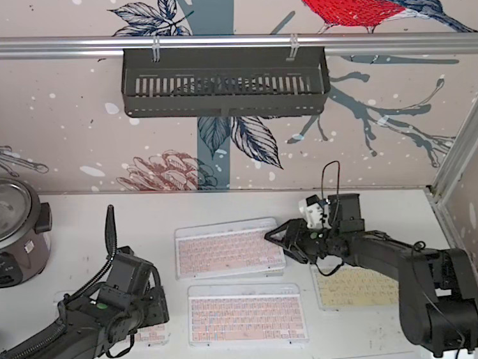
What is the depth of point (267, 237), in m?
1.049
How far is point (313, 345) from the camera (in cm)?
95.7
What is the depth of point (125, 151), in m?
1.191
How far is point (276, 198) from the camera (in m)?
1.258
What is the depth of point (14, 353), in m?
0.523
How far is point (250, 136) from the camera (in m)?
1.162
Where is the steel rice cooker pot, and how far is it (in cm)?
(2, 237), 91.7 cm
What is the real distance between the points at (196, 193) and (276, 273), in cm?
34.4
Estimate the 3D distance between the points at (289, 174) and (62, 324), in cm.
80.7
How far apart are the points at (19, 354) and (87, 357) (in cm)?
11.2
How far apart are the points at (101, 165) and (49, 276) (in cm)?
32.7
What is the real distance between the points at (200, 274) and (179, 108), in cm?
36.8
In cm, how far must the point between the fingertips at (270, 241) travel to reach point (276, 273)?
7.7
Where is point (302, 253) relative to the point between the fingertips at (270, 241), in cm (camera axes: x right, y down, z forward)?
5.6, 2.4, -8.3
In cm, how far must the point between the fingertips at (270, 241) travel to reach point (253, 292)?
13.1
